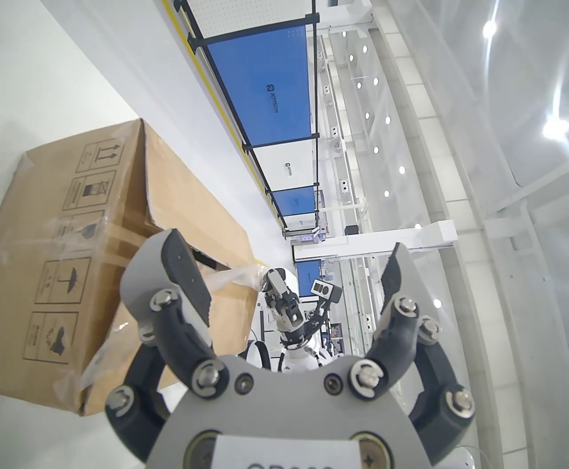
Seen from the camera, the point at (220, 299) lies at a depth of 29.5cm.
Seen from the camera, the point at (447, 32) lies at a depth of 435.7cm.
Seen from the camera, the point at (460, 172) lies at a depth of 482.9cm.
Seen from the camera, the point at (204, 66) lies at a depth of 197.5cm.
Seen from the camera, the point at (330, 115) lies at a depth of 698.5cm.
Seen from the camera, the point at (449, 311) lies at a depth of 499.5cm.
